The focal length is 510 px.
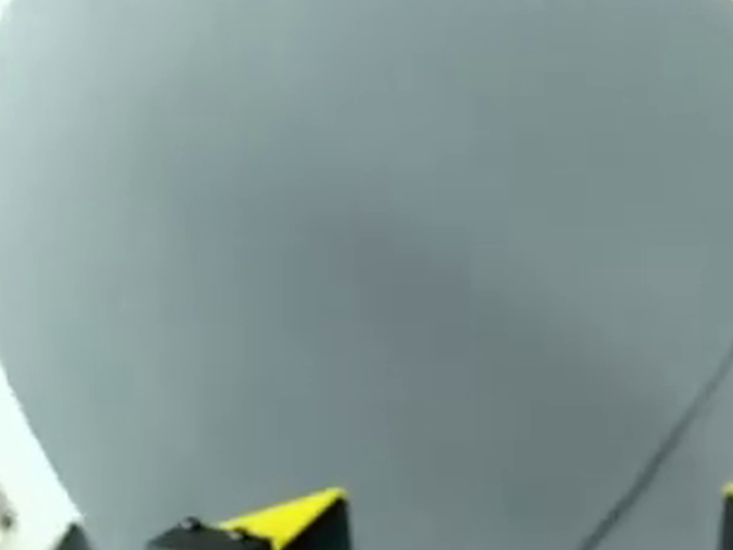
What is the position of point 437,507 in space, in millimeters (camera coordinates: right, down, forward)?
(37, 142, 290)

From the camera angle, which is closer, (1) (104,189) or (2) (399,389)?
(2) (399,389)

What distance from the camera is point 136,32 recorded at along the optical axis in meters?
0.482

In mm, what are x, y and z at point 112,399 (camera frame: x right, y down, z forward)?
(-226, 97, 395)

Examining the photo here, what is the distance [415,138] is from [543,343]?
6.31 inches

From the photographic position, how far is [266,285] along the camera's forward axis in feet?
1.169

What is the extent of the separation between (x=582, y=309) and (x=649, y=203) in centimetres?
8.1

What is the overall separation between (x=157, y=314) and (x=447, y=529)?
26.7 centimetres

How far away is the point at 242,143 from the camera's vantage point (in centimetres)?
38.9

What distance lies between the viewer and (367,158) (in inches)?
13.72

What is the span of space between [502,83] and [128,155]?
33.5 cm

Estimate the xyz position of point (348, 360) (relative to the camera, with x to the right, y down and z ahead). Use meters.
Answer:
(-0.013, 0.054, 0.326)

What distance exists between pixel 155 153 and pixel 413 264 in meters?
0.264

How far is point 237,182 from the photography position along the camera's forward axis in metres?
0.383

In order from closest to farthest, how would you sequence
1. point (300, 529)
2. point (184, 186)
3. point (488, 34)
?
1. point (300, 529)
2. point (488, 34)
3. point (184, 186)

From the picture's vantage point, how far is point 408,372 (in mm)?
311

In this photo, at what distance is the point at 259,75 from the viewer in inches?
15.71

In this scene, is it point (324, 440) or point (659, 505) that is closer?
point (659, 505)

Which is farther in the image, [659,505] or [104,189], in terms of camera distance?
[104,189]

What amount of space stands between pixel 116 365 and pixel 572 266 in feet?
1.199

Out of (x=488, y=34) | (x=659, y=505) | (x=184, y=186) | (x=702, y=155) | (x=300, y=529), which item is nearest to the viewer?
(x=300, y=529)

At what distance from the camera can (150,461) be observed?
37.1 centimetres

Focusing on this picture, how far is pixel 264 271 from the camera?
35.9 cm
